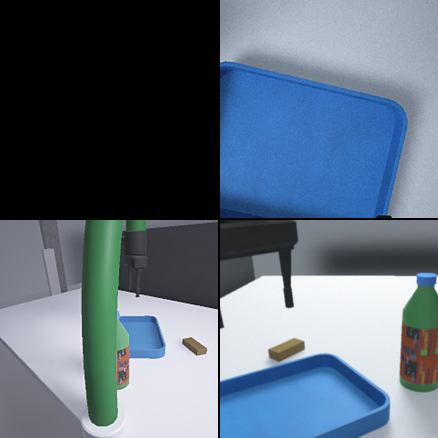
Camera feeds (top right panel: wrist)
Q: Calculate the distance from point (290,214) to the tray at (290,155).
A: 3.2 inches
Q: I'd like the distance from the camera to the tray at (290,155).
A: 10.9 inches
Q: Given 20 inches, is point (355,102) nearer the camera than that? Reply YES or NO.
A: YES
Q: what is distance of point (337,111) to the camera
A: 11.1 inches
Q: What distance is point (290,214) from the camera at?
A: 10.8 inches
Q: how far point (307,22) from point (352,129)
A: 6.5 inches
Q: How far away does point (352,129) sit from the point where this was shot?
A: 11.1 inches
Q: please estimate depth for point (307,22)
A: 11.2 inches
